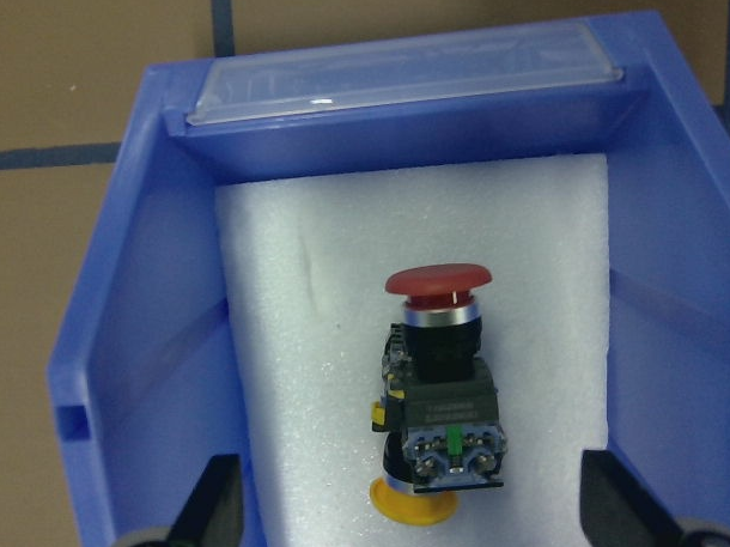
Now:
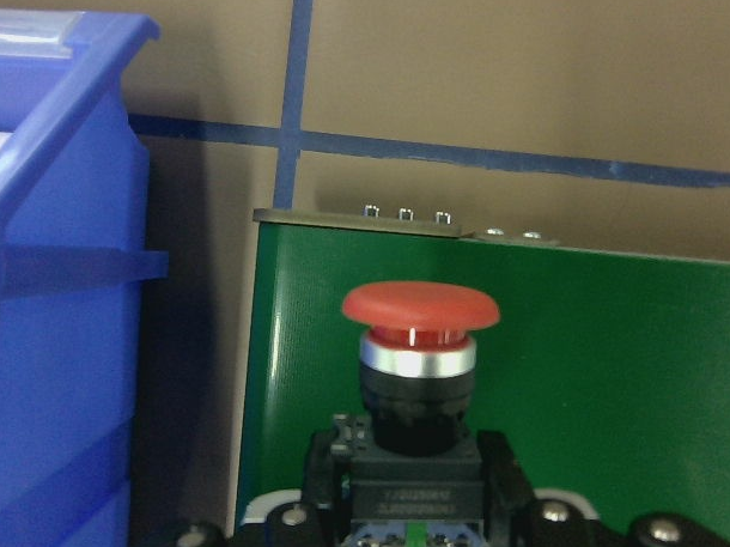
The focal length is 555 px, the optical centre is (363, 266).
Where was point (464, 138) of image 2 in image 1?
out of view
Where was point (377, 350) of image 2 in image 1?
moved
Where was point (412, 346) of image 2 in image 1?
moved
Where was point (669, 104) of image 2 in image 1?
out of view
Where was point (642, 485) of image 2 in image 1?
out of view
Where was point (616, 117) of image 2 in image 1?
out of view
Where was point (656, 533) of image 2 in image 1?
on the gripper
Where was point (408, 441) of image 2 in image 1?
moved
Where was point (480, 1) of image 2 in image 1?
out of view
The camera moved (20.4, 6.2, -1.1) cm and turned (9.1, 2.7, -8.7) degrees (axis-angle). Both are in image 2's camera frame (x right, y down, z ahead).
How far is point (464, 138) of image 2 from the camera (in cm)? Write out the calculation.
Match in image 1: out of view, so can't triangulate
Depth by eye ≈ 28.1 cm
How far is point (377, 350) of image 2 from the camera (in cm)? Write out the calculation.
Match in image 1: it moved, so can't triangulate
Depth by eye ≈ 13.1 cm
